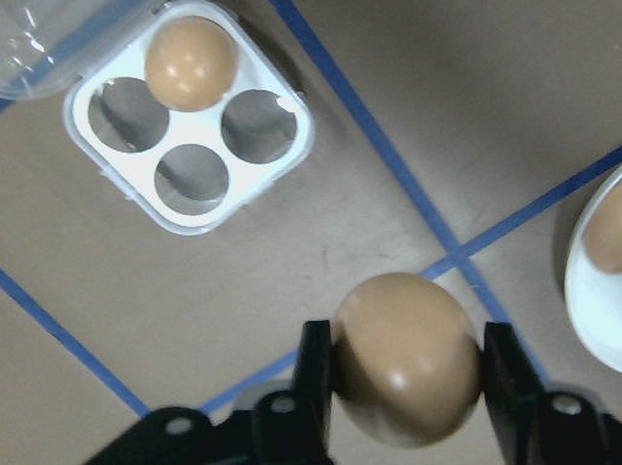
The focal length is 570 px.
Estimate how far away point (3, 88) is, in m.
0.305
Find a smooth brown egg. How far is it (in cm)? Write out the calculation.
Position in the image: (403, 356)
Opposite edges: (336, 364), (479, 356)
Size in pixels = √((479 - 336)² + (364 - 356)²) = 143 px
Physical size ≈ 3.6 cm
Distance = focal length · physical size / size in pixels = 570 · 3.6 / 143 = 14.3 cm
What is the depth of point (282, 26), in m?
0.304
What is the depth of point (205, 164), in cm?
31.8
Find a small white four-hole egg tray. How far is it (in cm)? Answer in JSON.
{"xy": [191, 129], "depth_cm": 28.9}
